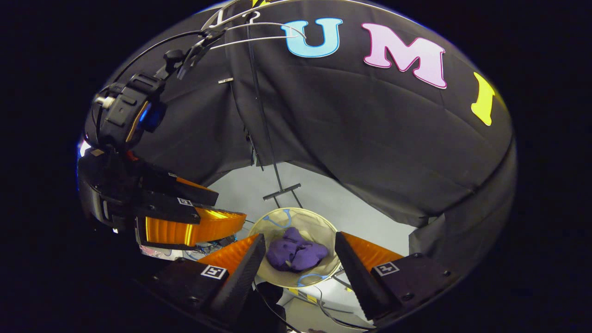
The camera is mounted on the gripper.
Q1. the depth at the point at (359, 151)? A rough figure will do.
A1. 28 inches.

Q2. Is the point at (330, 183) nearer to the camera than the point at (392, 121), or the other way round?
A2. The point at (392, 121).

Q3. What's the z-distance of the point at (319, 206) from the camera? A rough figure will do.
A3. 38 inches.

